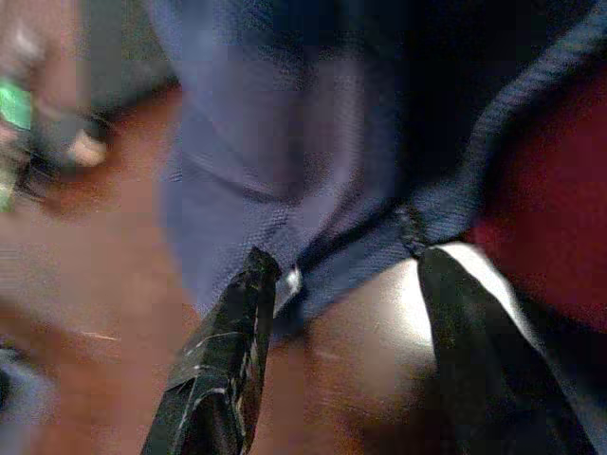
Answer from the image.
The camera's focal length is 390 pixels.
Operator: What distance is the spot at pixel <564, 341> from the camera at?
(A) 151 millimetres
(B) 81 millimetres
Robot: (B)
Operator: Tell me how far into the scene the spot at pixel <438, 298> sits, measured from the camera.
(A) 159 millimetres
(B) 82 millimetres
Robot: (B)
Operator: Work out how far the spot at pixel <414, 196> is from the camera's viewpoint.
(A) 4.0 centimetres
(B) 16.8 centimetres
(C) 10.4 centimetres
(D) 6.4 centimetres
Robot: (C)
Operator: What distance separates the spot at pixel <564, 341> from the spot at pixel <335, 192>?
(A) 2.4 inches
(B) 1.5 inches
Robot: (A)
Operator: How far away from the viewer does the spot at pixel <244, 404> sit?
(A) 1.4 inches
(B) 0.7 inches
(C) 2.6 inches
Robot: (C)
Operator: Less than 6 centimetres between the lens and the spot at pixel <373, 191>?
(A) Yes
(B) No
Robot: (B)
